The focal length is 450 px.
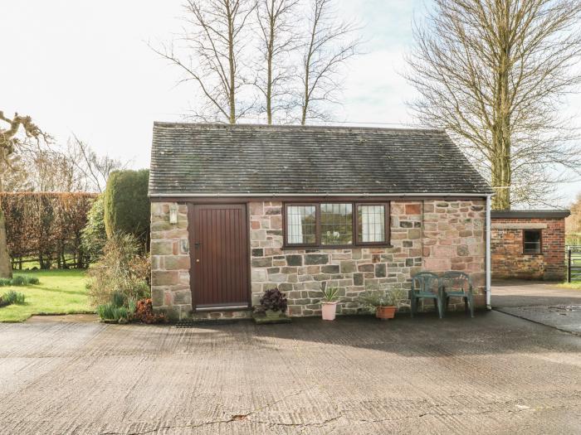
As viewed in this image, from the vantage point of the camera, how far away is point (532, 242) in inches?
664

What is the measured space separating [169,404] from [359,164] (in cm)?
768

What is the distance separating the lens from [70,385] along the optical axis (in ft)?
18.4

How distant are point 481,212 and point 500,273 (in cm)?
722

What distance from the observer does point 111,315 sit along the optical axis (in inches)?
368

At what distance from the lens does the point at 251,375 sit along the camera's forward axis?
603 cm

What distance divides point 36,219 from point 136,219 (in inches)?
274

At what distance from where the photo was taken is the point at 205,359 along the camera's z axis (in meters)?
6.80

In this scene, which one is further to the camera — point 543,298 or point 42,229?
point 42,229

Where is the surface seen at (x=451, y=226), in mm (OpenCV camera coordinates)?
(3837, 217, 10688)

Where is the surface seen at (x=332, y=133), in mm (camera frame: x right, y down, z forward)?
(1153, -2306, 12367)

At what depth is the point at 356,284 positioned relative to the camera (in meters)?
10.2

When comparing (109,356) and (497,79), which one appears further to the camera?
(497,79)

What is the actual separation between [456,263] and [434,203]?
153cm

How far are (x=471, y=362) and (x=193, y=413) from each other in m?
4.17

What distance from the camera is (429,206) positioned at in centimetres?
1059

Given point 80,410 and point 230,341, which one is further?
point 230,341

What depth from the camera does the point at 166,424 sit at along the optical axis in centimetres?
450

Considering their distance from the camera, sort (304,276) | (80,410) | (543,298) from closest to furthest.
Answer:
(80,410) → (304,276) → (543,298)

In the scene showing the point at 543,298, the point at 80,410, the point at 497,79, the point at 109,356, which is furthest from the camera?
the point at 497,79

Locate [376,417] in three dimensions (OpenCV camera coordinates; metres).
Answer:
(0.90, 2.10, 4.72)

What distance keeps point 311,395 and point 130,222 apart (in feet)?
32.2

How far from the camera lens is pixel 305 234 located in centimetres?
1005
